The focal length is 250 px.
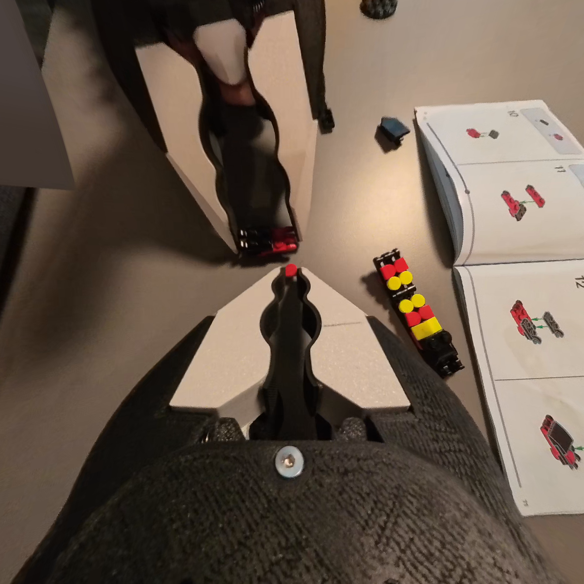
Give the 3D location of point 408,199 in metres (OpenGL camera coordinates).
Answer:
(0.083, 0.066, -0.174)

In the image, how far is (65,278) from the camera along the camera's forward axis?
161mm

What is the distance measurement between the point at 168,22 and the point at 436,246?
0.186m

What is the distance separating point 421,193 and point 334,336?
0.480ft

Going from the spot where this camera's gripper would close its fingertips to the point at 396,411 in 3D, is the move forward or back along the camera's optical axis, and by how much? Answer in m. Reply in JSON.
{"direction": "back", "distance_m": 0.089}

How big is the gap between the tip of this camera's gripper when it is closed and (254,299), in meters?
0.053

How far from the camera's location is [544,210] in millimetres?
150

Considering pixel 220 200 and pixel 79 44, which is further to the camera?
pixel 79 44

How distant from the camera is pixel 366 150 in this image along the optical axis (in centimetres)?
18.5

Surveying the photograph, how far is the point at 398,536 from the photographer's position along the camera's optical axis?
1.61 inches

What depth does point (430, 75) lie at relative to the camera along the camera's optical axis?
0.665 ft

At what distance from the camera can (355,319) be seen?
94mm

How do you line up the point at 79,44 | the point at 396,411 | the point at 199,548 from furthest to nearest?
the point at 79,44 > the point at 396,411 > the point at 199,548

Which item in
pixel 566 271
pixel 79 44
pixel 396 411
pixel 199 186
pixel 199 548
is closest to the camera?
pixel 199 548

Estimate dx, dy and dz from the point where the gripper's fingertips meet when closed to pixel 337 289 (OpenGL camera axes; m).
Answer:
(0.030, -0.012, -0.005)

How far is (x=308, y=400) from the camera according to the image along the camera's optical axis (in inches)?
5.35

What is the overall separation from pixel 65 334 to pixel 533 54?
1.367ft

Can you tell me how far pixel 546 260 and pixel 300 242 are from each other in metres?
0.162

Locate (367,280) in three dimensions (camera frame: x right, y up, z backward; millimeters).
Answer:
(49, 7, -159)

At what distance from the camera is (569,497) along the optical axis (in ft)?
0.413

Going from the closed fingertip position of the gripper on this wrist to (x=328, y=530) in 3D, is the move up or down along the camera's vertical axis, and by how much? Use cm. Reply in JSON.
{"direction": "down", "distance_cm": 5.4}

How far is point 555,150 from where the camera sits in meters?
0.168

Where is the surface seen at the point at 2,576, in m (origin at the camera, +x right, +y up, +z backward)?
(-0.143, -0.140, -0.121)

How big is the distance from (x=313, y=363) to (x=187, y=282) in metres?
0.116

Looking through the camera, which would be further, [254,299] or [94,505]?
[254,299]

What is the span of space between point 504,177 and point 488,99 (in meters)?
0.091
